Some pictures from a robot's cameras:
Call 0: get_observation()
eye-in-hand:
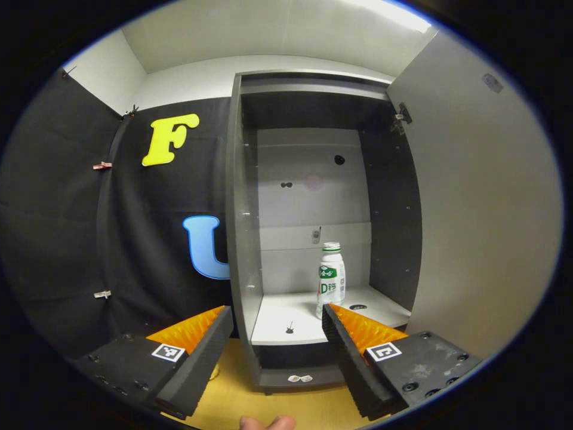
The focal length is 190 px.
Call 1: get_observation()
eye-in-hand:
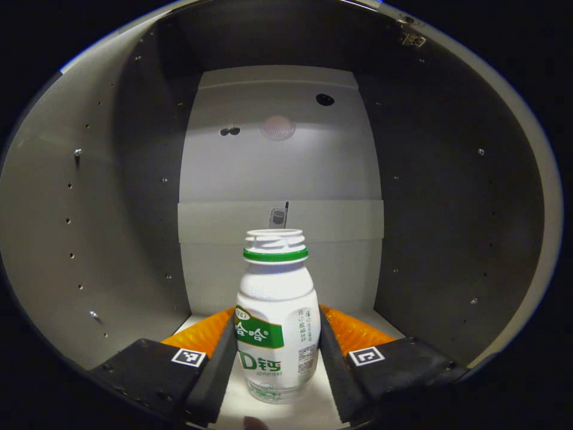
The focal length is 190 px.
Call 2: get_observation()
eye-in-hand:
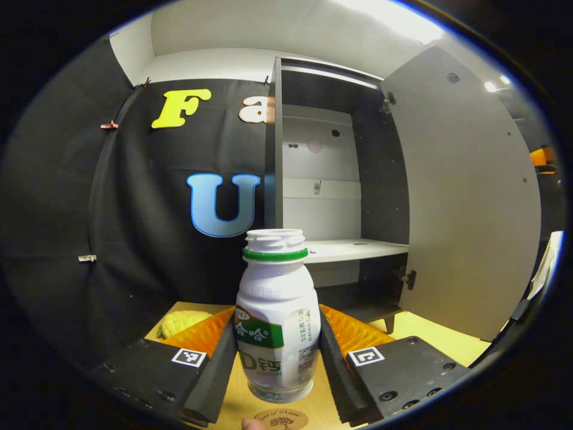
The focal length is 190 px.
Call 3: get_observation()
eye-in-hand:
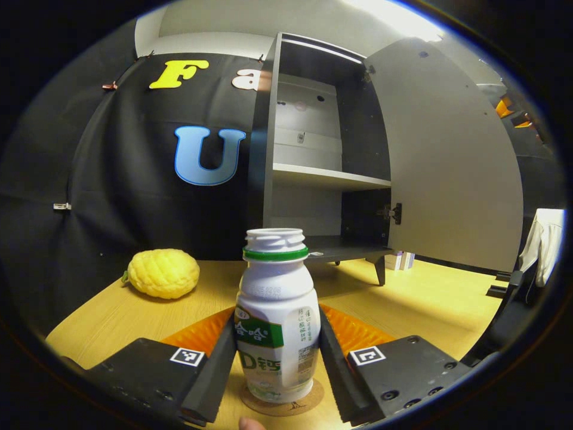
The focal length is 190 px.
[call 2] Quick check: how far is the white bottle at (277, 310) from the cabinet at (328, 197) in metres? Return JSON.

{"value_m": 0.598}

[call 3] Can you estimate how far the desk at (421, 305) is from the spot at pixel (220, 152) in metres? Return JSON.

{"value_m": 0.901}

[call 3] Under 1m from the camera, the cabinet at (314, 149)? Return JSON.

{"value": true}

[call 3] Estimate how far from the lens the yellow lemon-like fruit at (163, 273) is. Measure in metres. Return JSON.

{"value_m": 0.313}

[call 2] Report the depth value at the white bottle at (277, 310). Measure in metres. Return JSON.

{"value_m": 0.087}

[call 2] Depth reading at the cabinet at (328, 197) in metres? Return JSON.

{"value_m": 0.652}

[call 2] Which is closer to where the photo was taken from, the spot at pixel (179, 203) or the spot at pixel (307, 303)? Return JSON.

{"value": "spot at pixel (307, 303)"}

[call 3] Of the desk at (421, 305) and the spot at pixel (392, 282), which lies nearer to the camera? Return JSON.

{"value": "desk at (421, 305)"}

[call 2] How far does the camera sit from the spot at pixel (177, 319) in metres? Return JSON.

{"value_m": 0.363}

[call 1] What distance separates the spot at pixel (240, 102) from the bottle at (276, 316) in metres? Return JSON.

{"value_m": 0.366}

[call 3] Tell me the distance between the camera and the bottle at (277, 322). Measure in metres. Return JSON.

{"value_m": 0.086}

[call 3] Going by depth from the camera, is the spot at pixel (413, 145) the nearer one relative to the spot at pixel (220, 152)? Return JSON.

{"value": true}

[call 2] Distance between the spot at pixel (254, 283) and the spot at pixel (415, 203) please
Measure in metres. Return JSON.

{"value_m": 0.461}

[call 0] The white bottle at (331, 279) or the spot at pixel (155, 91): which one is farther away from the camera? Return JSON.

{"value": "spot at pixel (155, 91)"}

